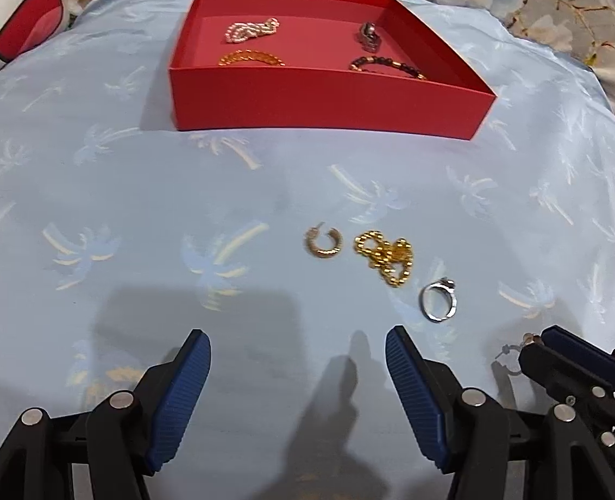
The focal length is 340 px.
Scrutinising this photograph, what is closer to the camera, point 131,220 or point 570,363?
point 570,363

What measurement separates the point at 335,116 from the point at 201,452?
212mm

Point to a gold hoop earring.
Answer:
(324, 241)

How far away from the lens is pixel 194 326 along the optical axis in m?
0.138

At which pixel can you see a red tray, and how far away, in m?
(328, 109), 0.212 m

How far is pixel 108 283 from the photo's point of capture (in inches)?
5.52

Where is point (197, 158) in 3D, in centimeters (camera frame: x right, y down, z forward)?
(-6.8, -5.6, 19.3)

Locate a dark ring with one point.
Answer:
(369, 37)

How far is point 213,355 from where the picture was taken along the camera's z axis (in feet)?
0.435

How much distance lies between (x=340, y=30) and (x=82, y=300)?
0.380 metres

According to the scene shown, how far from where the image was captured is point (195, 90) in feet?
0.592

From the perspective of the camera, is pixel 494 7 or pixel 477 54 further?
pixel 494 7

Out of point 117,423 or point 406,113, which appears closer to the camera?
point 117,423

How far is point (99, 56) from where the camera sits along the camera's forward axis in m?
0.258

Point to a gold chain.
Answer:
[386,257]

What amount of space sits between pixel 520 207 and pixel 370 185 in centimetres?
12.6

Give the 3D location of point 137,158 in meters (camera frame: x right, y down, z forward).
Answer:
(-0.107, -0.057, 0.186)

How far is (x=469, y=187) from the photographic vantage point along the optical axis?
0.219 m

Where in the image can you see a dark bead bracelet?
(386, 67)

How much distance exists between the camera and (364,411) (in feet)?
0.422

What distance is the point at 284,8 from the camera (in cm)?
33.1

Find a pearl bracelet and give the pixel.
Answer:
(251,30)

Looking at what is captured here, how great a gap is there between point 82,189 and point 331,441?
0.191m
